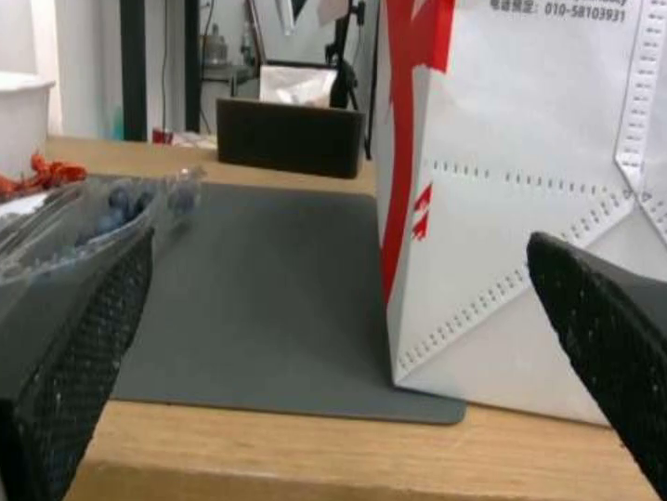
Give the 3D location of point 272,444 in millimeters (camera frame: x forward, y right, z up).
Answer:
(189, -26, -61)

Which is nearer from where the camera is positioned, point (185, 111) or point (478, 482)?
point (478, 482)

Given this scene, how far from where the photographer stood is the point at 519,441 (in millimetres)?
202

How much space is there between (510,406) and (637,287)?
0.134 m

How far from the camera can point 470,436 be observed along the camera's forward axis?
204 millimetres

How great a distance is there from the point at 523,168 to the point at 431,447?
9.8 cm

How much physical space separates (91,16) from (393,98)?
84.9 centimetres

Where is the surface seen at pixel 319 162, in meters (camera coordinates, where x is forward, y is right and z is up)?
(0.682, -0.024, 0.101)

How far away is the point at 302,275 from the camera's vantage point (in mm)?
363

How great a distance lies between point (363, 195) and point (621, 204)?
16.28 inches

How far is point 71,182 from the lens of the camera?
1.488ft

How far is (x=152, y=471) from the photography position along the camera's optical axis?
0.171 metres

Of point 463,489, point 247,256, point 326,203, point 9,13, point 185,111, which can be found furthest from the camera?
point 185,111

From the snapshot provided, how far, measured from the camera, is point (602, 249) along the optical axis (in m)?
0.199

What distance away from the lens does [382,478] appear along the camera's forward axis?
17.6cm

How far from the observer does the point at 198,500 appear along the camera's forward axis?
0.563 feet

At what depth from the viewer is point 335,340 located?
0.903 ft

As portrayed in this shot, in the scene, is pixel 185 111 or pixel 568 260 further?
pixel 185 111

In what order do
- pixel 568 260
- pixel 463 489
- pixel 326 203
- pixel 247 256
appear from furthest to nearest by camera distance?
1. pixel 326 203
2. pixel 247 256
3. pixel 463 489
4. pixel 568 260

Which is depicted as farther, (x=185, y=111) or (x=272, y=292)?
(x=185, y=111)

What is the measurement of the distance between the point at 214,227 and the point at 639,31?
14.18 inches

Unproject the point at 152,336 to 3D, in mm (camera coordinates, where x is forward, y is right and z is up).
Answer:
(266, -110, -39)
